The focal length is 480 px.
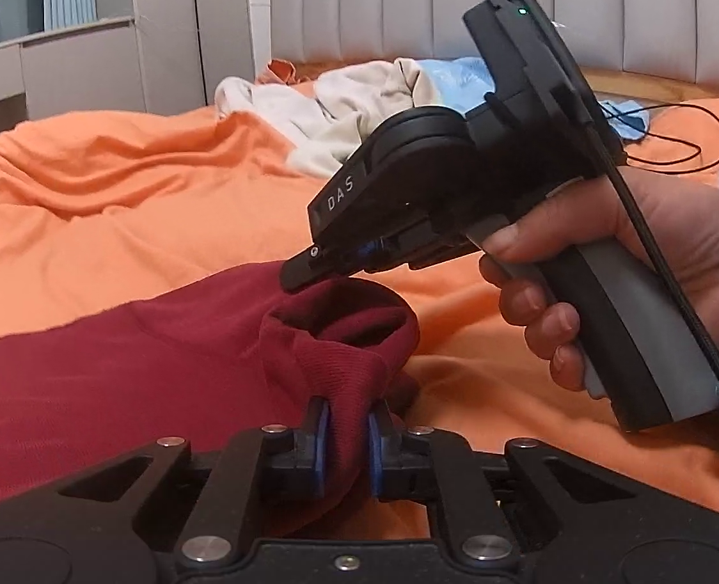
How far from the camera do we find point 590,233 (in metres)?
0.158

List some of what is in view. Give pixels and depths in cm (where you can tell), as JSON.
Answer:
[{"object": "dark red garment", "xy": [100, 386], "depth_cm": 21.3}, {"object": "black cable", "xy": [682, 155]}, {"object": "orange bed sheet", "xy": [87, 200], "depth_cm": 67.6}]

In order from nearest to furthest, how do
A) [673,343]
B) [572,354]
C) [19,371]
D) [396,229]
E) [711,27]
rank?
[673,343]
[572,354]
[396,229]
[19,371]
[711,27]

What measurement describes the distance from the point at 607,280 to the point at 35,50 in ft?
6.020

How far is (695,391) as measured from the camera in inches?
5.51

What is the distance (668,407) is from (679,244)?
59mm

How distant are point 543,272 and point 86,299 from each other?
0.403m

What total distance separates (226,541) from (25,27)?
2.761m

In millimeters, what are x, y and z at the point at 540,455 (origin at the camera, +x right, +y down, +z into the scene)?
(37, 34, 89)

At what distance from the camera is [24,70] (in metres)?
1.232

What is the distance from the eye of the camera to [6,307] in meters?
0.391

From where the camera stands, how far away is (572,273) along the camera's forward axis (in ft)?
0.546

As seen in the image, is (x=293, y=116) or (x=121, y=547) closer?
(x=121, y=547)

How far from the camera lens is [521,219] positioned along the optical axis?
0.175 meters

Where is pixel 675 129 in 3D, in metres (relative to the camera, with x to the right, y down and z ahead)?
(0.531, -0.272, 0.638)

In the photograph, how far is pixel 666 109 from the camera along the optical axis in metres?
0.684

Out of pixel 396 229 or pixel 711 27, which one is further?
pixel 711 27

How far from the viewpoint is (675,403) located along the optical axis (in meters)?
0.143
